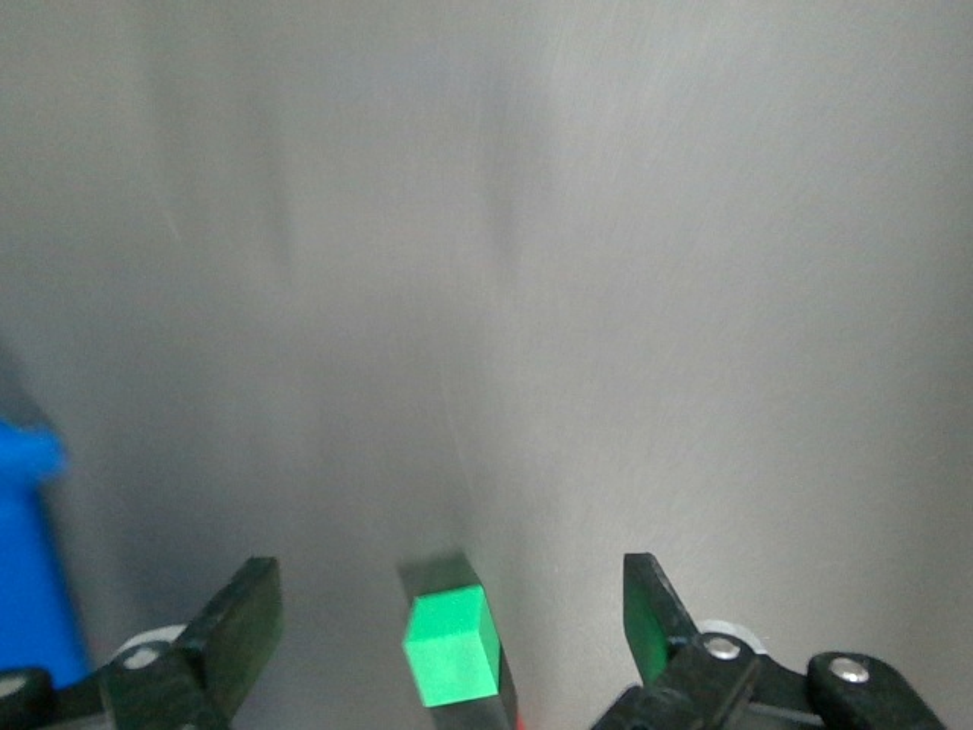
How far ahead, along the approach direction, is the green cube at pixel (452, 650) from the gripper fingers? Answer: 0.091 m
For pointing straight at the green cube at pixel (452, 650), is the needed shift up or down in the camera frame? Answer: down
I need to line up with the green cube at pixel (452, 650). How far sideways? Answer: 0.007 m to the left
